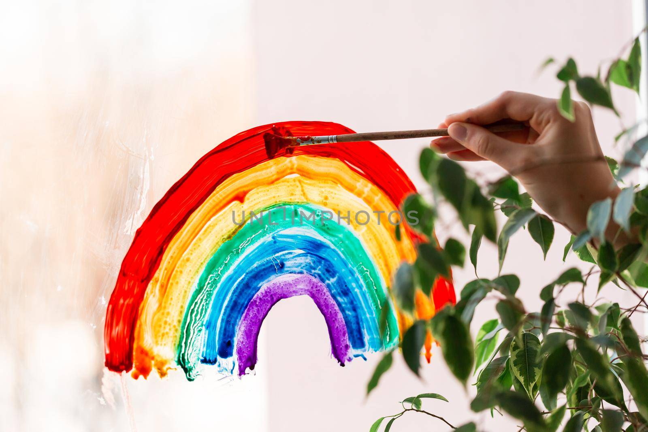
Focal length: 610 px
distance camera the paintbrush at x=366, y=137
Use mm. 398 mm.
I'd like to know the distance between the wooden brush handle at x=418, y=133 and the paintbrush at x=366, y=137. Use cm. Approximately 3 cm.
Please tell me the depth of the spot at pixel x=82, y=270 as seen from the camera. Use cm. 41 cm, roughly.
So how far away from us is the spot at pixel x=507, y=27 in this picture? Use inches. Estimated at 19 in.
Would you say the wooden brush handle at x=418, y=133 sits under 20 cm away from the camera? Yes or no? no
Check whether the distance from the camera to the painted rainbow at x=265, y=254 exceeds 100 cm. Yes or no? no
